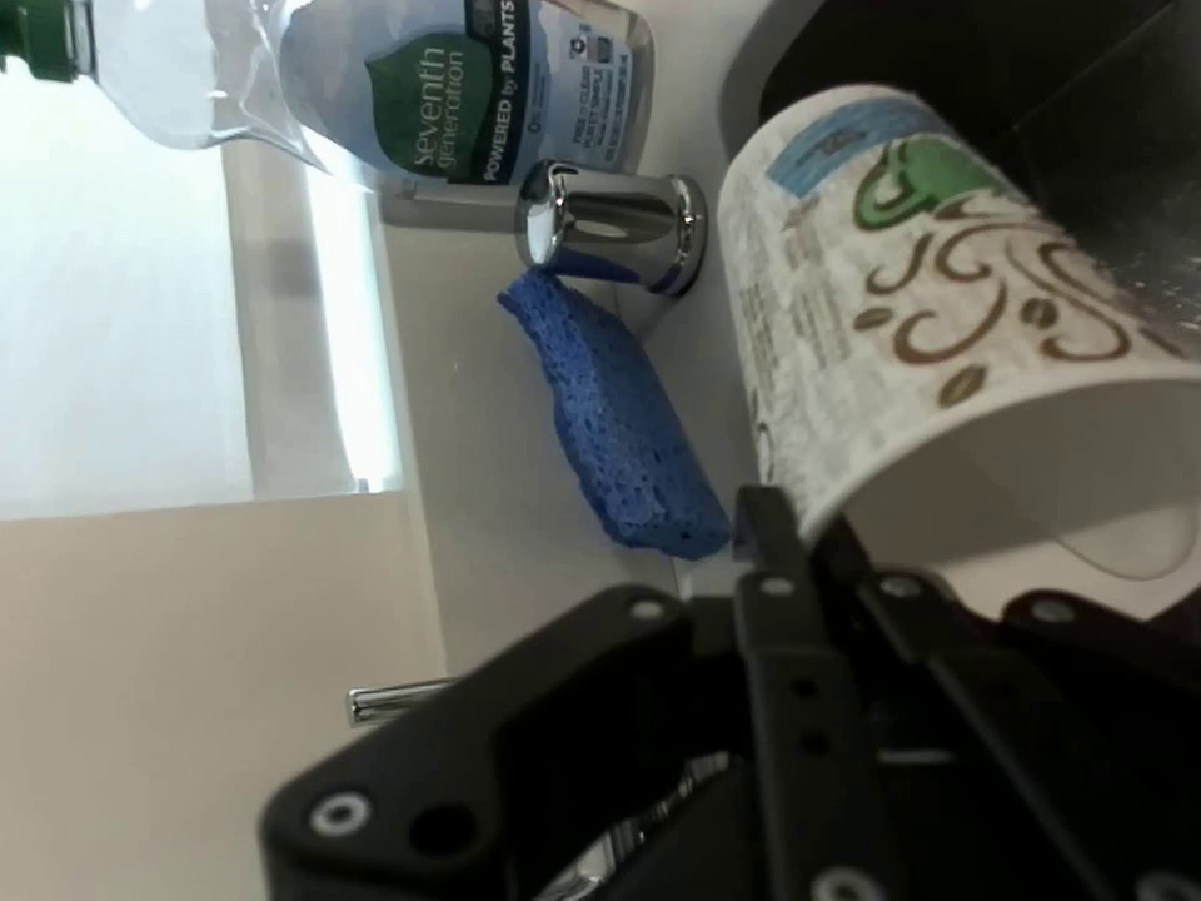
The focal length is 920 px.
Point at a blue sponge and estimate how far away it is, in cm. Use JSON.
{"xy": [651, 496], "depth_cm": 29.8}
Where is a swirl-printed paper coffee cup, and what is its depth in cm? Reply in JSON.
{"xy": [1062, 483], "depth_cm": 18.2}
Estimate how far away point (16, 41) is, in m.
0.291
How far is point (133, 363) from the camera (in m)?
0.412
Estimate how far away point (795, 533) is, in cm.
14.7
